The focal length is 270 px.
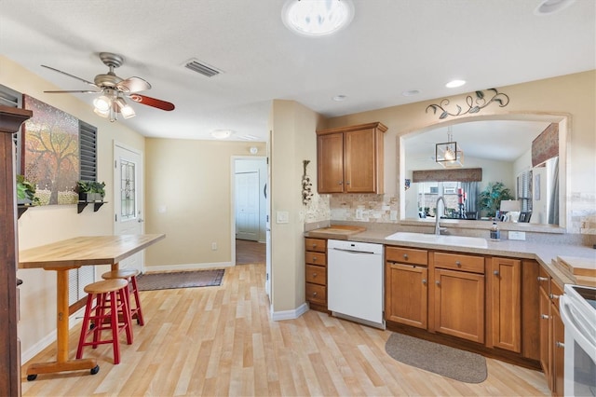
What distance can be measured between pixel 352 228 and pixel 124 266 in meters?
3.50

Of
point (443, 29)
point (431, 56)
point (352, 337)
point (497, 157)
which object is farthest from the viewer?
point (497, 157)

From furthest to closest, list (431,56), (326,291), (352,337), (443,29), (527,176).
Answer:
1. (527,176)
2. (326,291)
3. (352,337)
4. (431,56)
5. (443,29)

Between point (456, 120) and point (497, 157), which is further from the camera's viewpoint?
point (497, 157)

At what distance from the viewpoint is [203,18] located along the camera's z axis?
5.14ft

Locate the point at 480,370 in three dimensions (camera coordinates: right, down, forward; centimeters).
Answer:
(138, 129, 202)

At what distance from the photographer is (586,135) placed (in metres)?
2.25

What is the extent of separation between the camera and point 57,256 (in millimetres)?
1876

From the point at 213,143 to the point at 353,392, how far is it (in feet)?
14.3

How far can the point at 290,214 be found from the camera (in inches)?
116

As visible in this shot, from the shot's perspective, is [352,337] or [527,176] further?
[527,176]

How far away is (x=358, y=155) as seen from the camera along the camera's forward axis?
10.1 feet

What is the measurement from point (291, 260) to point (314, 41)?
208 centimetres

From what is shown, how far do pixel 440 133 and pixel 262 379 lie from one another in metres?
4.59

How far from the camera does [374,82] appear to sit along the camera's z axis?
248 cm

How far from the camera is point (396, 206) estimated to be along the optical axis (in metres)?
3.12

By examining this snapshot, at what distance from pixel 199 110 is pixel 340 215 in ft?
7.19

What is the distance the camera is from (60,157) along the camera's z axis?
255cm

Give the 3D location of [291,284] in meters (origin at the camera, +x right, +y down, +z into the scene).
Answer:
(-0.08, 0.94, 2.93)

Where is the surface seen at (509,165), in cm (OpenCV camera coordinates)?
(510, -80, 647)

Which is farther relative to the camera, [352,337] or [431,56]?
[352,337]

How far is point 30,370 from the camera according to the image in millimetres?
1933

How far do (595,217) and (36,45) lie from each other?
4.41 m
